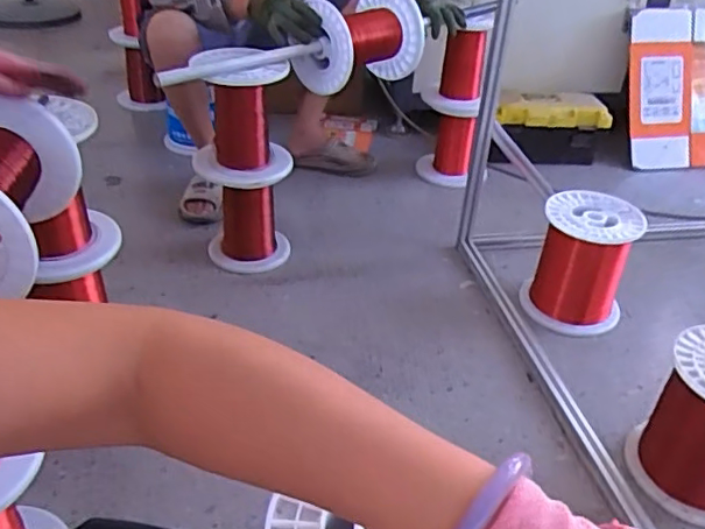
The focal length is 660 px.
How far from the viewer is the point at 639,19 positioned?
6.402 ft

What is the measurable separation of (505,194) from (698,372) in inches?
42.77

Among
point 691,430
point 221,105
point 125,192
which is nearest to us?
point 691,430

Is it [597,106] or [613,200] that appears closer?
[613,200]

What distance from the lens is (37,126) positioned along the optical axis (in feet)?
2.84

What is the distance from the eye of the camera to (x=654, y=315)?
1.42 metres

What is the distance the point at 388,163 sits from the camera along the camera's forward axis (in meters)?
1.97

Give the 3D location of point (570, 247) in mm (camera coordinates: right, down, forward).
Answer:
(427, -33, 1283)

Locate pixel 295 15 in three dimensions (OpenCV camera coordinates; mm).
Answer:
(-118, -515, 1358)

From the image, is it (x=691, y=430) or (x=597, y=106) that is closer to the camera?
(x=691, y=430)

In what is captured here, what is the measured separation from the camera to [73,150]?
2.958ft

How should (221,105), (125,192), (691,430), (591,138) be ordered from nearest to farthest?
(691,430), (221,105), (125,192), (591,138)

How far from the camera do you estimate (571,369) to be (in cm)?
128.6

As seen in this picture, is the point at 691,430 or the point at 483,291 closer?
the point at 691,430

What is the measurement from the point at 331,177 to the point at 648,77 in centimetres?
101.6

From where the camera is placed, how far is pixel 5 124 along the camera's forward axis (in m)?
0.86

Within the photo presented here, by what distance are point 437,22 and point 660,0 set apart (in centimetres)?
85.9

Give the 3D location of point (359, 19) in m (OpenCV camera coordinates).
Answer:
(0.015, -0.535, 1.428)

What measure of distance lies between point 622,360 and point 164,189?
4.038 ft

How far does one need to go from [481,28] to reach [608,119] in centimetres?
55.7

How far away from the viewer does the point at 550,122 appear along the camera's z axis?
75.44 inches

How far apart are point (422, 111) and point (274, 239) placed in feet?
2.51

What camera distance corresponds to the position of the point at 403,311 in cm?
143.7
